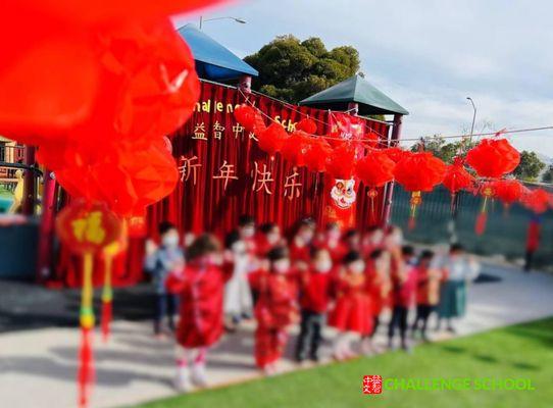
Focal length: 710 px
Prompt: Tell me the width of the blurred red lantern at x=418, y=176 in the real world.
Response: 0.22 m

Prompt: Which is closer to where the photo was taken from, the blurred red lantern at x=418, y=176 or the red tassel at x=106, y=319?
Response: the red tassel

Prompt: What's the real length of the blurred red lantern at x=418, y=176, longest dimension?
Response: 0.35 m

